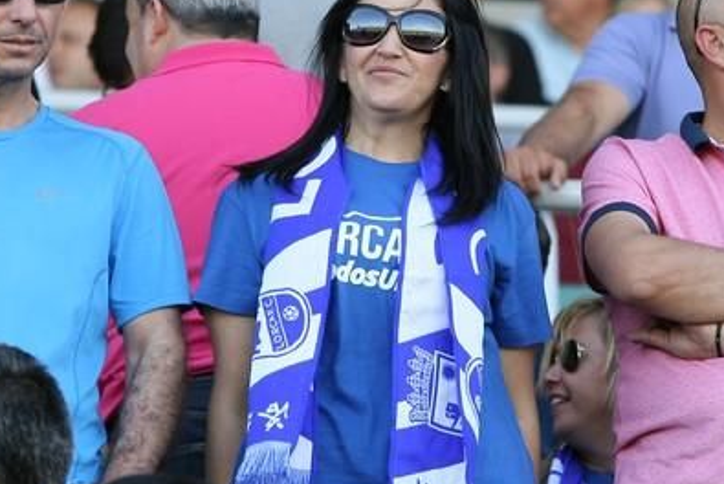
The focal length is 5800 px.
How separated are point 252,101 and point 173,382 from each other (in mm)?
1651

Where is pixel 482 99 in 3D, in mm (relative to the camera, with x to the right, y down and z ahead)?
(275, -323, 13200)

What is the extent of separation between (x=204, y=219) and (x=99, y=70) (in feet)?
10.5

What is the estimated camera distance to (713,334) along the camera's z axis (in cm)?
1292

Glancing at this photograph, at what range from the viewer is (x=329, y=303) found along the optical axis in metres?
12.7

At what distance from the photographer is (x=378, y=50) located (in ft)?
42.8

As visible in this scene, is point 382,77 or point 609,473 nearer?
point 382,77

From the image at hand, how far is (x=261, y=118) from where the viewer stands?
558 inches

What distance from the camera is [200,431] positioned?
1355cm

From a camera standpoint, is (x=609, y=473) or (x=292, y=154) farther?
(x=609, y=473)

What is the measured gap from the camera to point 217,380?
13.0 m

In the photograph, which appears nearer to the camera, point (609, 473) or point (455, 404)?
point (455, 404)

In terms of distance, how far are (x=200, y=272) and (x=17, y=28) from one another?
39.3 inches

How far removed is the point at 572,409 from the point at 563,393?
0.06 m

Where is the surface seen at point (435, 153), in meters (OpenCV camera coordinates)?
(0.17, -0.20, 13.18)

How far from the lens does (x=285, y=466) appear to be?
486 inches

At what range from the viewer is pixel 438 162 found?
43.1 feet

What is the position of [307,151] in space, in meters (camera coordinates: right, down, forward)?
(-0.12, -0.20, 13.08)

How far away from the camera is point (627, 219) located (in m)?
13.3

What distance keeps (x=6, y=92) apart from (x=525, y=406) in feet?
4.47

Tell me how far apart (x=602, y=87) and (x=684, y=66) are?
239 mm
